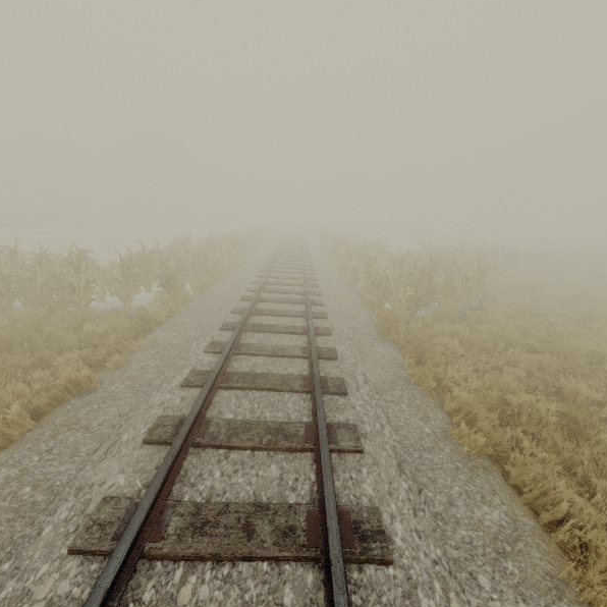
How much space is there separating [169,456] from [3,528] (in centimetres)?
139

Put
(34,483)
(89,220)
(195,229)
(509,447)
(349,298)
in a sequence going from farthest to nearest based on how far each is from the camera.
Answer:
(195,229)
(89,220)
(349,298)
(509,447)
(34,483)

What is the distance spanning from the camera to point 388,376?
5.95 m

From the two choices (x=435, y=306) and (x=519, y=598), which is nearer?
(x=519, y=598)

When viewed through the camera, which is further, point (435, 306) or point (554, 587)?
point (435, 306)

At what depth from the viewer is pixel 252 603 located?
226 centimetres

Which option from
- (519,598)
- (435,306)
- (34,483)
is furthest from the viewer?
(435,306)

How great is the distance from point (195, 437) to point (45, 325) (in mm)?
6566

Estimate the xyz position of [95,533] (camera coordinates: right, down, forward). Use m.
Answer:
(-1.66, 1.83, 2.61)

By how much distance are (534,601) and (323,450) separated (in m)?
1.96

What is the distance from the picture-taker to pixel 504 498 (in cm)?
358

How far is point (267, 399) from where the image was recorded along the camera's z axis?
468 centimetres

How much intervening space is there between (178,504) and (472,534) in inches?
106

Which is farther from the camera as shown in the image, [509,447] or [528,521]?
[509,447]

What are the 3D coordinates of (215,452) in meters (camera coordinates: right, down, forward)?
(-0.97, 1.65, 3.62)

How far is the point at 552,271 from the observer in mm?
22483

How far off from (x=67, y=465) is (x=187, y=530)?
1785 mm

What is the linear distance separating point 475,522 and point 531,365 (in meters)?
5.26

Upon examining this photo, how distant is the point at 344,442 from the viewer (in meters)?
3.83

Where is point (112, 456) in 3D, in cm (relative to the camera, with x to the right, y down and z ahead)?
(-204, 164, 348)
